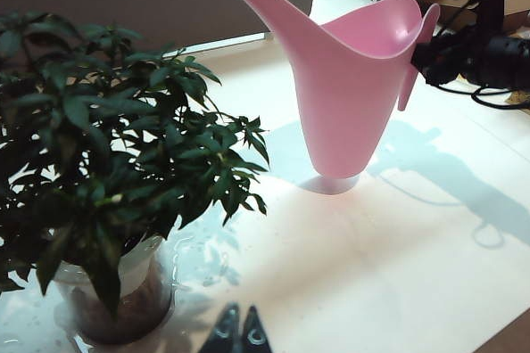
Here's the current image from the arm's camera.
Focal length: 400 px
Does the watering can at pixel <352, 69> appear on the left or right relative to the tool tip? right
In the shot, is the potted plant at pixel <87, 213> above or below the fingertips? above
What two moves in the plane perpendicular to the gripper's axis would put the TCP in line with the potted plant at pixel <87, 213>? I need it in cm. left: 7.6cm and down: 2.7cm
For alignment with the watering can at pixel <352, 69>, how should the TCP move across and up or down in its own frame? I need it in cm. right: 8.0cm and down: 4.5cm
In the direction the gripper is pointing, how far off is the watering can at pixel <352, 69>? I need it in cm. 35.6cm
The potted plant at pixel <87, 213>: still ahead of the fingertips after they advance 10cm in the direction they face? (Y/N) N
